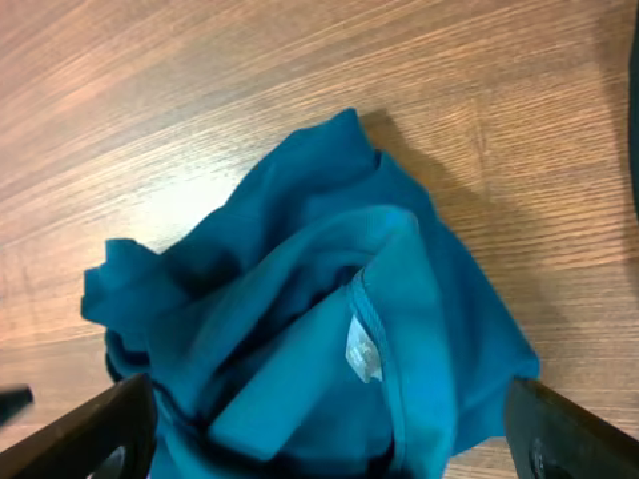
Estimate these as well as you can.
Q: Who's farther from the camera here, the spot at (515, 426) or the spot at (614, 125)?
A: The spot at (614, 125).
Q: Can you tell how far the spot at (55, 260) is from the camera? A rough figure will do.
A: About 0.42 m.
Q: Does the spot at (241, 459) lie farther from the camera than the spot at (132, 120)?
A: No.
Q: Of the spot at (113, 439) and the spot at (129, 29), which has the smaller depth?
A: The spot at (113, 439).
Q: distance from the spot at (614, 125) to the spot at (515, 426)? A rough figure will do.
A: About 0.18 m.
